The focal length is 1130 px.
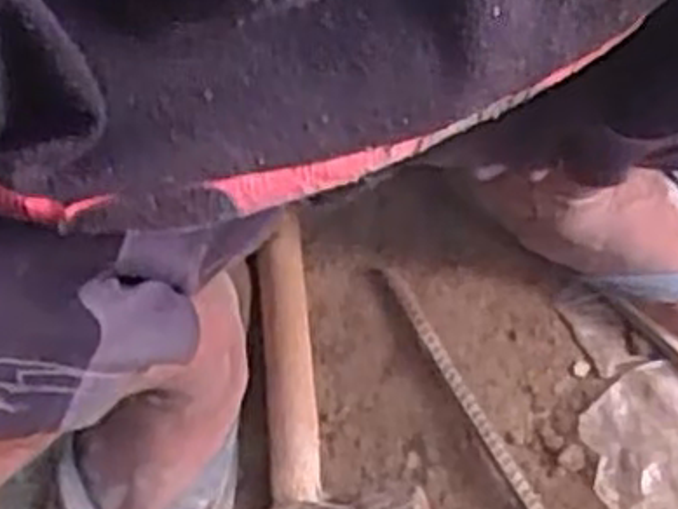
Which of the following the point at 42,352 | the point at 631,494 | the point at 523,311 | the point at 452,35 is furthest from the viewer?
the point at 523,311

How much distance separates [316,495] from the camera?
2.165 ft

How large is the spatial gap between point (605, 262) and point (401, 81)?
0.40 metres

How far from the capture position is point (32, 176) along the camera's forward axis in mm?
266

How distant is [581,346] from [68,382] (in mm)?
399

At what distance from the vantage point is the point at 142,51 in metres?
0.28

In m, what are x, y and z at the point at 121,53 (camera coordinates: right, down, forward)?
(-0.051, -0.048, 0.275)

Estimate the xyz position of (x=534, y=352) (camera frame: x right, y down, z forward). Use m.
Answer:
(0.119, 0.060, 0.687)

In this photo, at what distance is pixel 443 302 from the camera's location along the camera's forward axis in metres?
0.71

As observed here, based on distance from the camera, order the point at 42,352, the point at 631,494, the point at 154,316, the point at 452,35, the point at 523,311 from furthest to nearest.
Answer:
the point at 523,311, the point at 631,494, the point at 154,316, the point at 42,352, the point at 452,35

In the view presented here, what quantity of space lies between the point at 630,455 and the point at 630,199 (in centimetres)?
14.8

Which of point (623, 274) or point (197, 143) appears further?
point (623, 274)

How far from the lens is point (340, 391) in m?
0.70

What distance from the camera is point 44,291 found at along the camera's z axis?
339mm

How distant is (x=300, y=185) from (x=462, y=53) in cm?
5.3

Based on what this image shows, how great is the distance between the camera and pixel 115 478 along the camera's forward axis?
0.64 m

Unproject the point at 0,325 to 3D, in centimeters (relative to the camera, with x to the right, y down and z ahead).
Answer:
(-9.0, 1.9, 32.4)

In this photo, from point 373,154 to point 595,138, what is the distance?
0.13 meters

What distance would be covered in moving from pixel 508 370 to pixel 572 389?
0.133 ft

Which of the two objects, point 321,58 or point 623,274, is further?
point 623,274

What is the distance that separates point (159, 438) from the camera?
0.63 m

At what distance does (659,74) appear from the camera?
34.7 cm

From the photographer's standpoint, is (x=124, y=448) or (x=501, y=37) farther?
(x=124, y=448)
